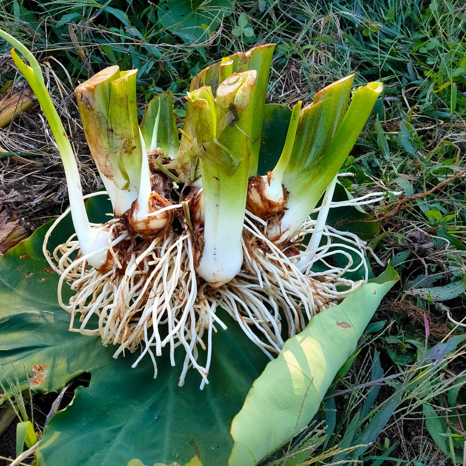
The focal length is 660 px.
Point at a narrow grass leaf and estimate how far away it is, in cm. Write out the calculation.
Location: (375, 388)
Edge pixels: (363, 418), (378, 351)
Apparent size = sqrt((378 - 363)**2 + (418 - 351)**2) = 69 px
Real size ~ 7.6 cm
Depth = focal length * real size / apparent size = 660 * 7.6 / 69 = 72.7 cm
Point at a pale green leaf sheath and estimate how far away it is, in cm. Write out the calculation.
Location: (223, 173)
Edge pixels: (219, 284), (230, 76)
Apparent size = sqrt((230 - 219)**2 + (284 - 76)**2) = 208 px
Real size ~ 19.8 cm
Depth = focal length * real size / apparent size = 660 * 19.8 / 208 = 62.8 cm
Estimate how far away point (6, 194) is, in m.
0.896
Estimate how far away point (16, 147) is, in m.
0.967
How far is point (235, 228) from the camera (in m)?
0.665
